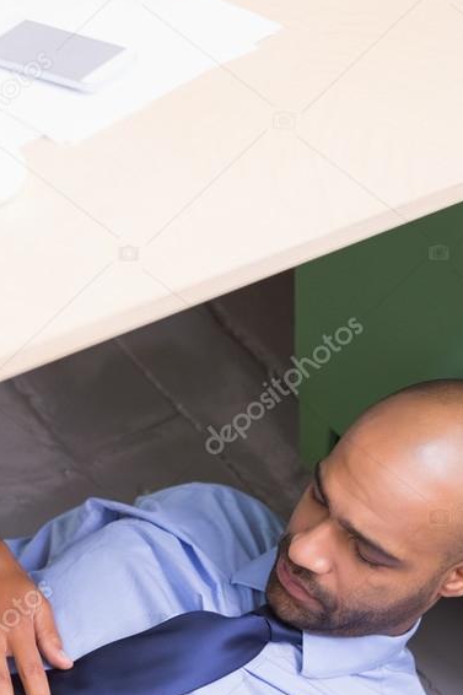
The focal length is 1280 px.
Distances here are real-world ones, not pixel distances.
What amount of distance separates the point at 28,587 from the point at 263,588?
10.0 inches

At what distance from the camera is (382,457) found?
1.28 meters

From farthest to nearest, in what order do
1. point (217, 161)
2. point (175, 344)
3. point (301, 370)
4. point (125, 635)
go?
point (175, 344) > point (301, 370) > point (125, 635) > point (217, 161)

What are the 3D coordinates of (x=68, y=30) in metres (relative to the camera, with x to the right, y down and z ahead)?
(-0.16, -0.31, 1.27)

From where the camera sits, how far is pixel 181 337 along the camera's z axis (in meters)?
2.19

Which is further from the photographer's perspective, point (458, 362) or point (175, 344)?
point (175, 344)

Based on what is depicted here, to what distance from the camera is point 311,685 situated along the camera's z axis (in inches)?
50.3

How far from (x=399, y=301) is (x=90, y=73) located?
51cm

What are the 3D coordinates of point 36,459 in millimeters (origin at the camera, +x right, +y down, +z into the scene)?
(-305, 175, 1991)

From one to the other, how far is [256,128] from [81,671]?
1.82ft

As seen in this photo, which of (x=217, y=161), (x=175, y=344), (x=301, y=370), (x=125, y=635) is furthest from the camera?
(x=175, y=344)

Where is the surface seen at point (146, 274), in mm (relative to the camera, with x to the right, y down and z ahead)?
(-64, -55, 978)

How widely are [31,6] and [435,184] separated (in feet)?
1.62

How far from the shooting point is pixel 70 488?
1.94m

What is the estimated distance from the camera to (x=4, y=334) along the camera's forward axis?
934 millimetres

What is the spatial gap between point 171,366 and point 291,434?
10.2 inches

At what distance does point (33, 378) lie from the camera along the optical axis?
2.12 m

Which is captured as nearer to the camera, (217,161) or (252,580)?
(217,161)

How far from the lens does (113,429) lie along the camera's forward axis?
6.68 ft

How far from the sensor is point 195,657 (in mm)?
1240

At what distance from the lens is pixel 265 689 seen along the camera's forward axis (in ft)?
4.13

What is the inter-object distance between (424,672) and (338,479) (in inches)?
19.5

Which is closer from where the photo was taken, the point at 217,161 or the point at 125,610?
the point at 217,161
